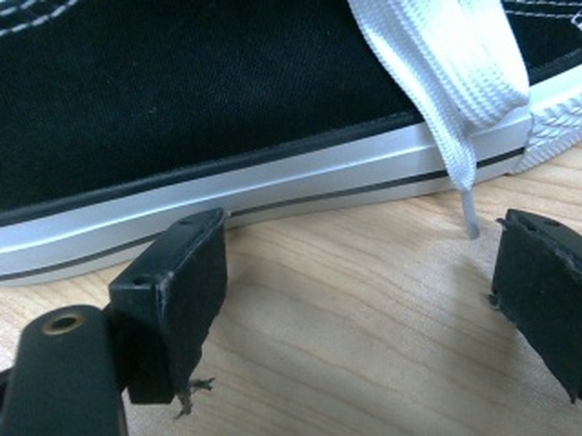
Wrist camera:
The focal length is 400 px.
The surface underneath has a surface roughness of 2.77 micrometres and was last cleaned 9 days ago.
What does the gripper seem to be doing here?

It seems to be reaching toward a shoe, perhaps to grasp its lace.

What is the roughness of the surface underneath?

2.77 micrometres

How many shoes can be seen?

One shoe

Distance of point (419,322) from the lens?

102 mm

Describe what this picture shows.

The side of a black sneaker with a white sole and a hanging white lace rests on a light wood-grain surface, with dark gripper fingers in front of it.

